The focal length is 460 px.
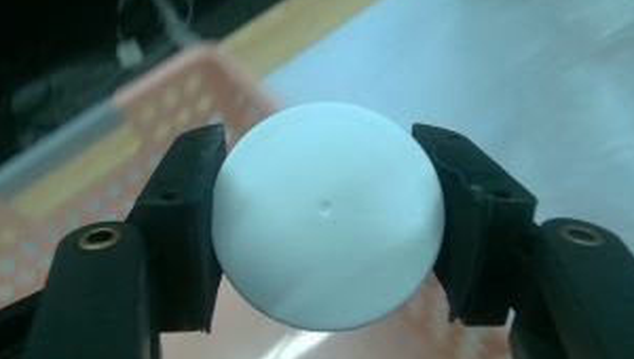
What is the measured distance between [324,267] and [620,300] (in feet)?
0.152

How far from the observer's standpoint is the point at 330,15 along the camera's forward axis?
16.02 inches

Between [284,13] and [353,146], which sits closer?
[353,146]

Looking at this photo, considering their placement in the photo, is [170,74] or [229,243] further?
[170,74]

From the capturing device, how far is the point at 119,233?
0.251ft

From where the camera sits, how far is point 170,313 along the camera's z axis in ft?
0.271

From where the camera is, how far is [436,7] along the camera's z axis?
1.175ft

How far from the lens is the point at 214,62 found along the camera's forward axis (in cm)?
25.2

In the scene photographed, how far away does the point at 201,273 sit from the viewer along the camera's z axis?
0.267ft

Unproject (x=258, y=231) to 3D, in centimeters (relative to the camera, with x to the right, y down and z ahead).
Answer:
(-1.2, 1.0, 8.9)

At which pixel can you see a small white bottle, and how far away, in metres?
(326, 216), 0.090 metres

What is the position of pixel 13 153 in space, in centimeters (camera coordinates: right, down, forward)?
(-95.0, -8.3, 137.6)

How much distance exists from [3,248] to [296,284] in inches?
9.40

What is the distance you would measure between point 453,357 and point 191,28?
5.240ft

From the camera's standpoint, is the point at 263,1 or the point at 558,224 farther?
the point at 263,1

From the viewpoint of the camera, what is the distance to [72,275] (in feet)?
0.217

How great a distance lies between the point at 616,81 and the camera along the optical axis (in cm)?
28.4

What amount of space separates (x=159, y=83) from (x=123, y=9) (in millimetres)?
1489
